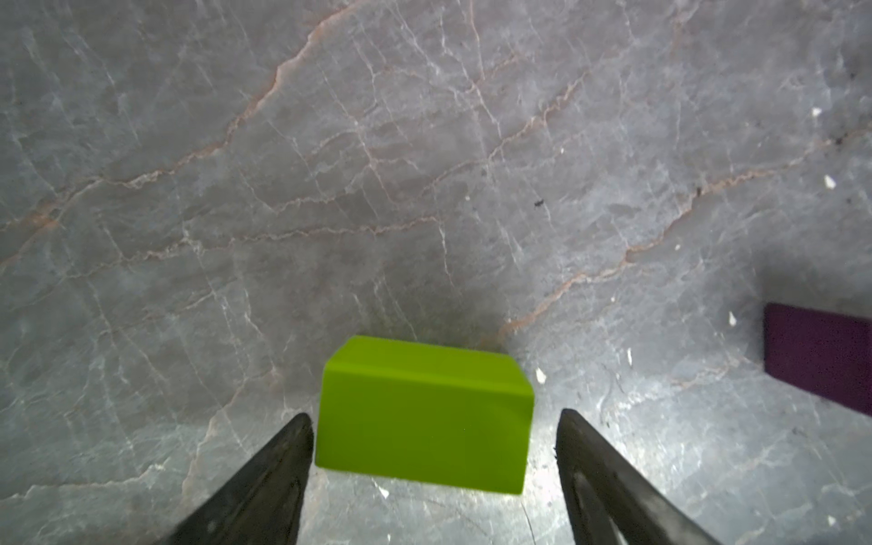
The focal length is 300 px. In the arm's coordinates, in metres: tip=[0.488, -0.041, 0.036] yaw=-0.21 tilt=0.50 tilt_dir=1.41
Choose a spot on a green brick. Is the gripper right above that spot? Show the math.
Green brick: pixel (425, 414)
Where the gripper would land: (435, 432)
Offset right in the picture ≈ -0.003 m
Offset up in the picture ≈ 0.012 m
Picture right, in the arm's axes = (cos(yaw), sin(yaw)) = (cos(-0.21), sin(-0.21)) = (0.978, -0.208)
Picture up, in the arm's axes = (-sin(yaw), cos(yaw)) = (0.208, 0.978)
Move = offset right × picture right + offset up × picture up = -0.003 × (0.978, -0.208) + 0.012 × (0.208, 0.978) = (0.000, 0.012) m
New position = tip + move = (0.488, -0.041) + (0.000, 0.012) = (0.488, -0.029) m
Length of the move = √(0.000² + 0.012²) = 0.012 m
Lined up (within 0.02 m)? 0.012 < 0.02, so yes
